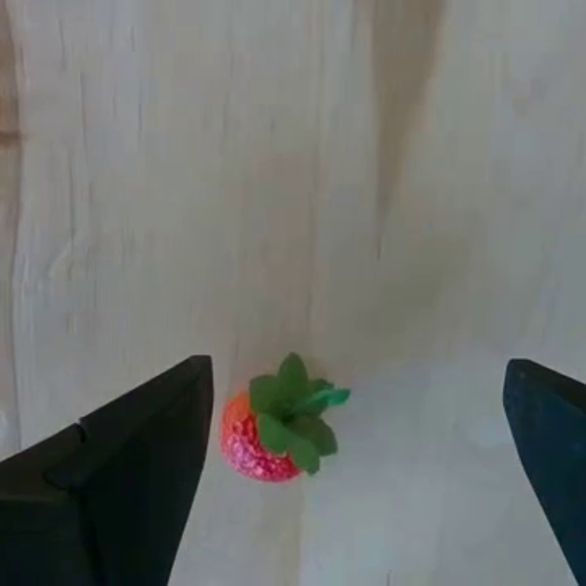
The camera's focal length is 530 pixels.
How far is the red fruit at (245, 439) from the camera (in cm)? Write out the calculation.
True size ~ 2.1 cm
Endpoints: (225, 409), (273, 481)
Size in pixels = sqrt((273 - 225)**2 + (481 - 409)**2) = 87 px
Distance from the camera = focal length * true size / size in pixels = 530 * 2.1 / 87 = 12.8 cm
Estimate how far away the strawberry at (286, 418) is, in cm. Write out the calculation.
True size ~ 2.9 cm
Endpoints: (247, 476), (314, 379)
Size in pixels = sqrt((314 - 247)**2 + (476 - 379)**2) = 118 px
Distance from the camera = focal length * true size / size in pixels = 530 * 2.9 / 118 = 13.0 cm
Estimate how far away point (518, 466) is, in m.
0.147
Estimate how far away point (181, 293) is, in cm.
13.5
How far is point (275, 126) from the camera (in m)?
0.129
